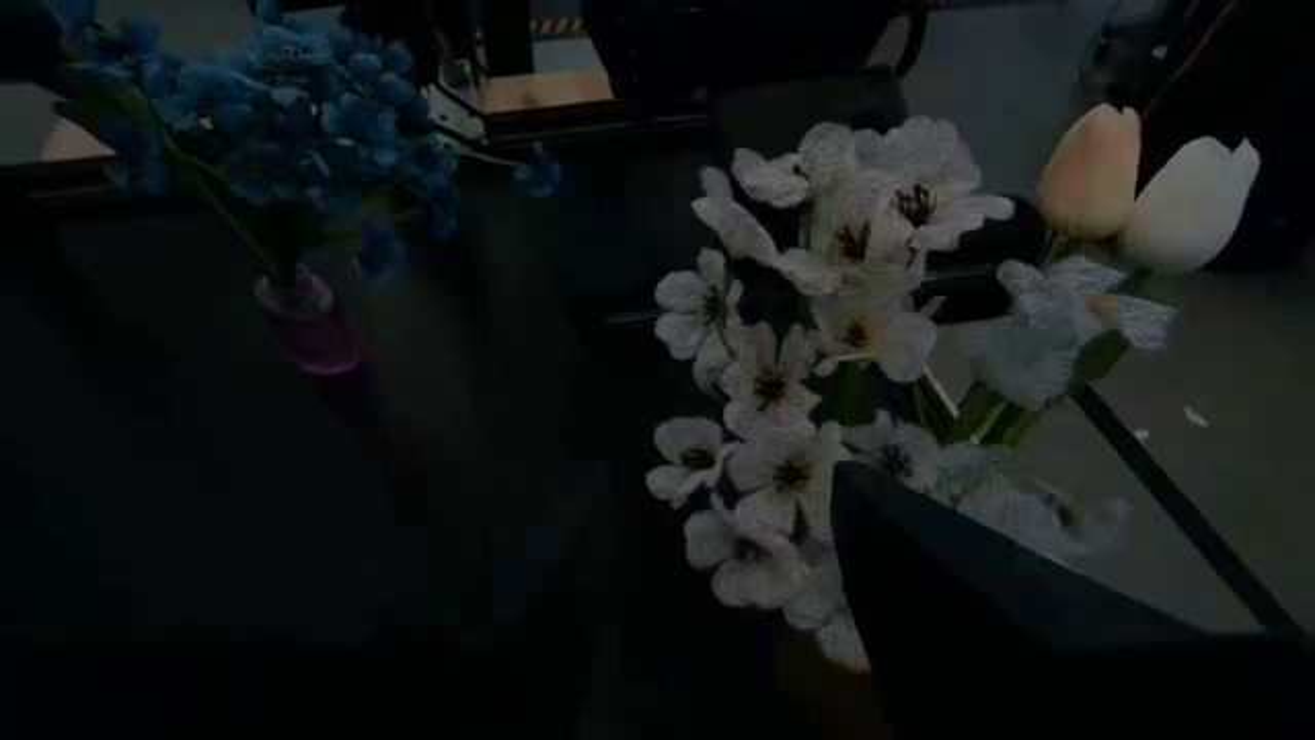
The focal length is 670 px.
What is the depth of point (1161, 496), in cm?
146.7
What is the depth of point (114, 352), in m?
0.528
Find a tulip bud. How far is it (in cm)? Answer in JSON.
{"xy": [1090, 177], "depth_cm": 23.5}
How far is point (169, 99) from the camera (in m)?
0.281
